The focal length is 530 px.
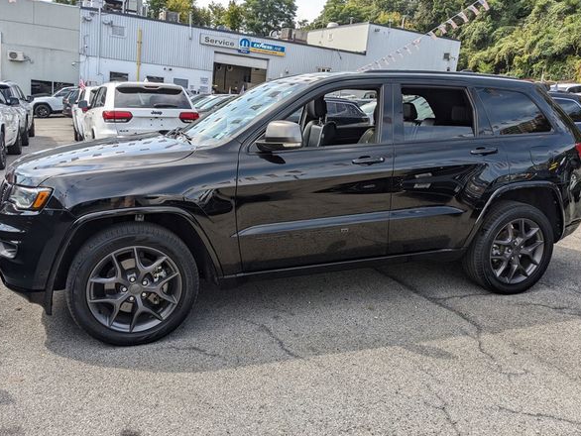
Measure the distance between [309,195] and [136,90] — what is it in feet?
23.2

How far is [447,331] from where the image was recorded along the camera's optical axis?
150 inches

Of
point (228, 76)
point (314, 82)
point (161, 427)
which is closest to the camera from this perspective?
point (161, 427)

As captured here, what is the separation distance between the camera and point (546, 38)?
47.0 m

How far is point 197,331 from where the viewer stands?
3.67 m

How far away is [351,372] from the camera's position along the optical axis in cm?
322

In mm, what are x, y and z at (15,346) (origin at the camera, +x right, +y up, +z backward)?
(-1736, -810, -3344)

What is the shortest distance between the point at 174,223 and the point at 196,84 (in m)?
32.4

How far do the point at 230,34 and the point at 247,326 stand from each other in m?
33.6

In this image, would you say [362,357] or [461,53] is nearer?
[362,357]

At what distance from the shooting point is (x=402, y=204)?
399 centimetres

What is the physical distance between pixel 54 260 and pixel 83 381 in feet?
2.50

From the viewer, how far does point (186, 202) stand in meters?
3.38

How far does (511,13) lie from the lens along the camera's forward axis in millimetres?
57321

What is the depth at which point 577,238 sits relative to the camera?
259 inches

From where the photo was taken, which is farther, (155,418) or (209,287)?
(209,287)

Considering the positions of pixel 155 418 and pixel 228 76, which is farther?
pixel 228 76

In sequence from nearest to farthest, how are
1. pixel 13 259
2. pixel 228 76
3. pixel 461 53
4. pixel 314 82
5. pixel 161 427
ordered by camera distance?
pixel 161 427, pixel 13 259, pixel 314 82, pixel 228 76, pixel 461 53

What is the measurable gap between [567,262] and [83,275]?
4.80m

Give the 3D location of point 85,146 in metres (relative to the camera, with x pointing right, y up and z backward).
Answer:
(-1.55, 0.55, -4.00)

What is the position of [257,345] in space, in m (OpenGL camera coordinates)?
(-0.22, -0.85, -3.51)

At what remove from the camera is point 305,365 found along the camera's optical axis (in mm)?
3284

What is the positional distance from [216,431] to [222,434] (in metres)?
0.04
